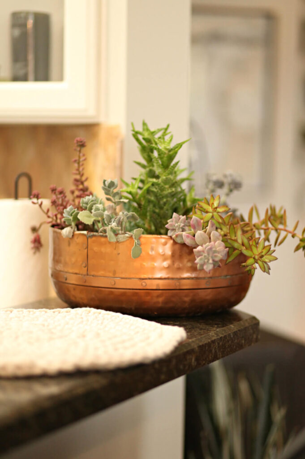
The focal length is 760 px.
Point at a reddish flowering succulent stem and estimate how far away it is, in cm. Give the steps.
Position in the image: (79, 175)
Endpoints: (79, 209), (80, 137)
Apparent size = √((80 - 79)² + (209 - 137)²) = 72 px
Real size ≈ 12.0 cm
Distance = focal length · real size / apparent size = 760 · 12.0 / 72 = 126.7 cm
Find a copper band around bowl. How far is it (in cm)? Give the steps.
Position in the image: (150, 283)
Endpoints: (51, 275), (248, 283)
Apparent size = √((248 - 51)² + (283 - 275)²) = 197 px
Real size ≈ 29.9 cm
Distance = focal length · real size / apparent size = 760 · 29.9 / 197 = 115.4 cm
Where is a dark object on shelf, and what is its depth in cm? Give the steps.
Position in the image: (30, 45)
Endpoints: (28, 11), (30, 80)
Apparent size = √((30 - 28)² + (80 - 11)²) = 69 px
Real size ≈ 13.4 cm
Distance = focal length · real size / apparent size = 760 · 13.4 / 69 = 147.6 cm
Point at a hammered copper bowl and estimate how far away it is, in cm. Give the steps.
Position in the image: (141, 276)
Endpoints: (49, 264), (247, 290)
Apparent size = √((247 - 49)² + (290 - 264)²) = 200 px
Real size ≈ 30.4 cm
Distance = focal length · real size / apparent size = 760 · 30.4 / 200 = 115.5 cm
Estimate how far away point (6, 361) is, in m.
0.903
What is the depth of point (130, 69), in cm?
139.7
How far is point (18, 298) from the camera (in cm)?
138.2
